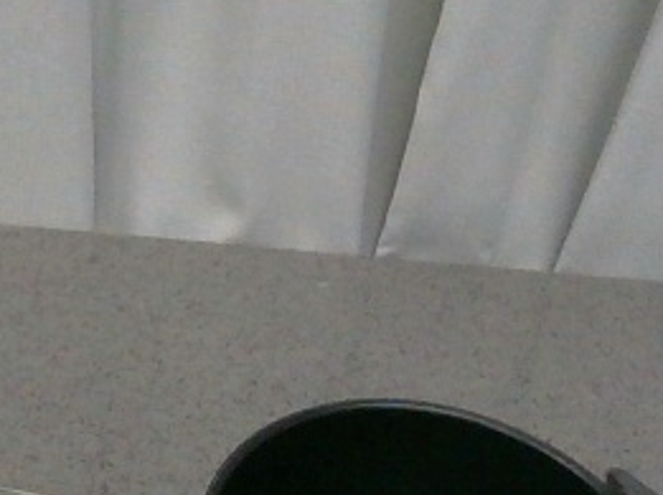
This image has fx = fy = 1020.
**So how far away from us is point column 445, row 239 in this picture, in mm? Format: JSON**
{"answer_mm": 720}

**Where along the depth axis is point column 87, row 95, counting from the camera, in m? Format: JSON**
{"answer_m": 0.650}

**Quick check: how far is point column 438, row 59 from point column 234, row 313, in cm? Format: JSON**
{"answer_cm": 19.8}

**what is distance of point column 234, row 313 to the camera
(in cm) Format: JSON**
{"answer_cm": 63.6}

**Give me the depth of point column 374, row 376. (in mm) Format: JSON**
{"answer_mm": 601}

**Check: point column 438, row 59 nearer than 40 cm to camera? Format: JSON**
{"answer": false}

